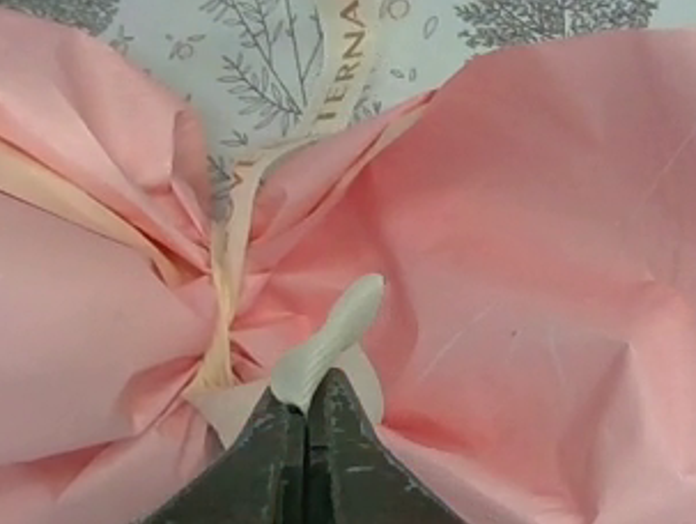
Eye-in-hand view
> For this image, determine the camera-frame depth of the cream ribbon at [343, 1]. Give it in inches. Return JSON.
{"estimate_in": 12.9}
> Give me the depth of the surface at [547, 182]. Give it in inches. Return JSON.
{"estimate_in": 9.1}
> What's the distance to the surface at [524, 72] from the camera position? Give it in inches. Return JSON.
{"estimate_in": 8.1}
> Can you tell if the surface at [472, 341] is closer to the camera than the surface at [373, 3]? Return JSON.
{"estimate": true}
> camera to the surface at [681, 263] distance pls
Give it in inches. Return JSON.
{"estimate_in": 8.5}
